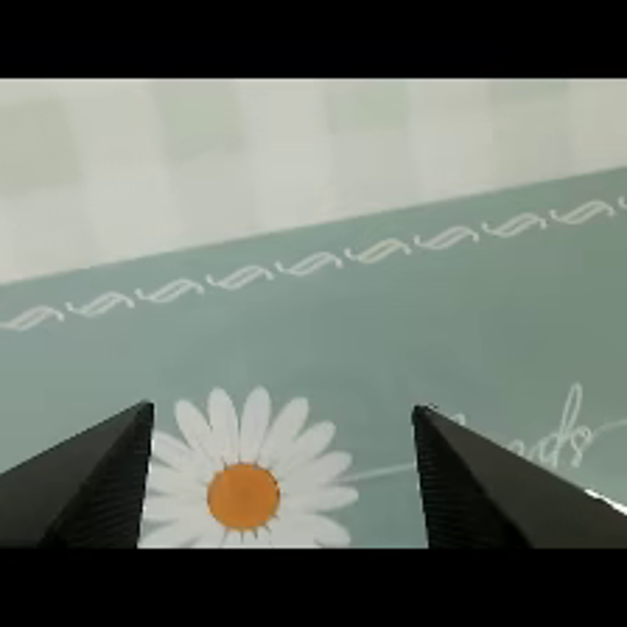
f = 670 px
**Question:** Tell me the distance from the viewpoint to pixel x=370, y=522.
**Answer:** Its depth is about 0.359 m.

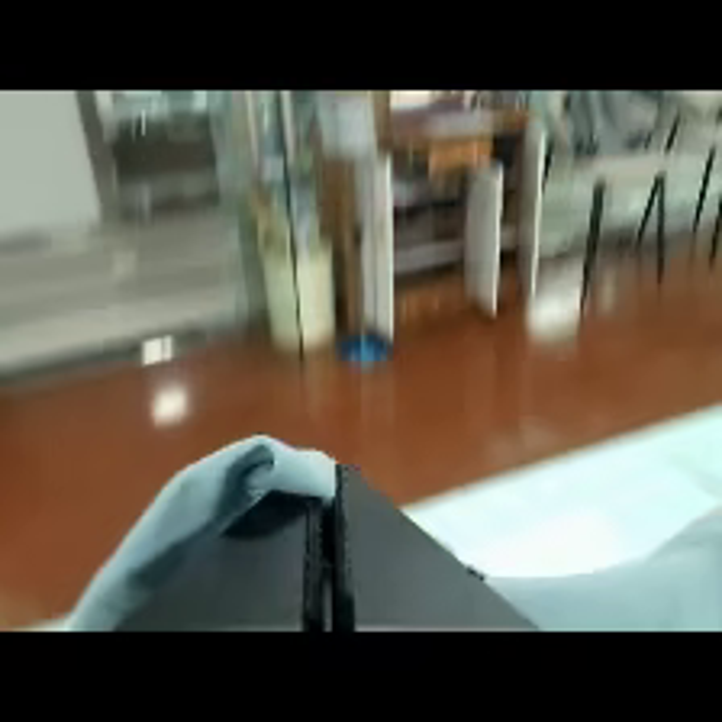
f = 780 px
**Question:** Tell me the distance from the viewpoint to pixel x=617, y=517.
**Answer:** Its depth is about 1.051 m.

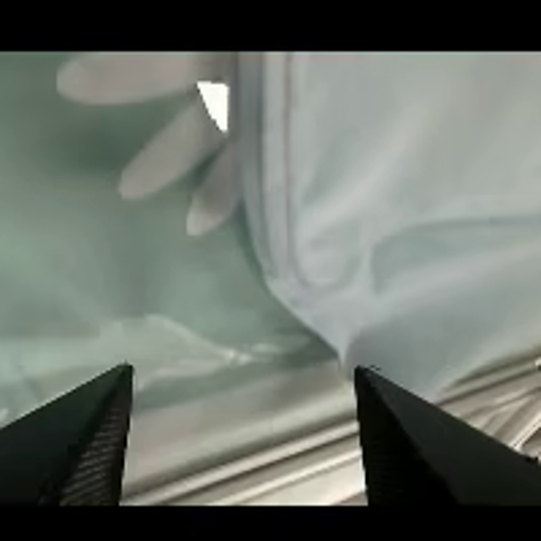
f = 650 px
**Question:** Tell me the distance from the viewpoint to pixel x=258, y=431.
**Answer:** Its depth is about 0.283 m.

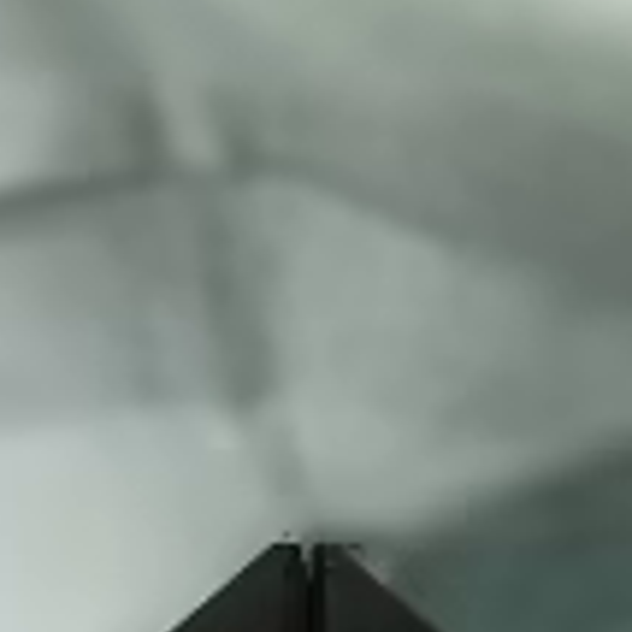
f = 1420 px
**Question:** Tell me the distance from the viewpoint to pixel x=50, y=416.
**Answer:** Its depth is about 0.214 m.

